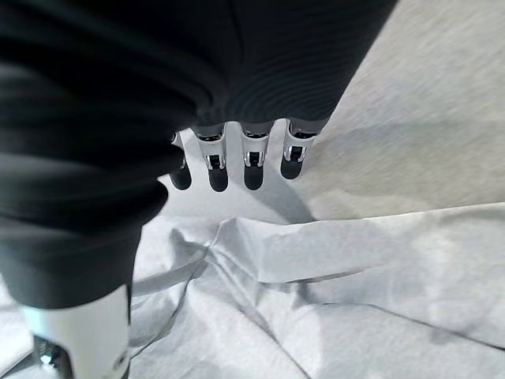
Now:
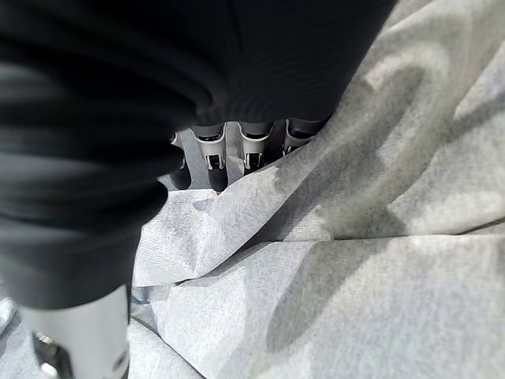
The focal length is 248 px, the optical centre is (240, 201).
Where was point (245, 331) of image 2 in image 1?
[321, 327]
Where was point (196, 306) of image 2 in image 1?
[288, 302]
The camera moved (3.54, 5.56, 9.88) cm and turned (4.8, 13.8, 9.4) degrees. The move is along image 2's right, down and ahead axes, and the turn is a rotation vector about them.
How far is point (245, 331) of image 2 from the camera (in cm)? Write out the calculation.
Same point in image 1: (321, 327)
Lens distortion: small
Without the rotation = (321, 327) rotated by (-4.8, -13.8, -9.4) degrees = (281, 336)
Parallax in x = 281 − 245 = 36 px
Pixels from centre = 281 − 240 = 41 px
Depth = (focal length × move right − pixels from centre × move ahead) ÷ parallax = (248 × 3.54 − 41 × 9.88) ÷ 36 = (877.92 − 405.08) ÷ 36 = 472.84 ÷ 36 = 13.1 cm
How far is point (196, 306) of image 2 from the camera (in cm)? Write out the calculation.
Same point in image 1: (288, 302)
Lens distortion: small
Without the rotation = (288, 302) rotated by (-4.8, -13.8, -9.4) degrees = (246, 320)
Parallax in x = 246 − 196 = 50 px
Pixels from centre = 246 − 240 = 6 px
Depth = (focal length × move right − pixels from centre × move ahead) ÷ parallax = (248 × 3.54 − 6 × 9.88) ÷ 50 = (877.92 − 59.28) ÷ 50 = 818.64 ÷ 50 = 16.4 cm
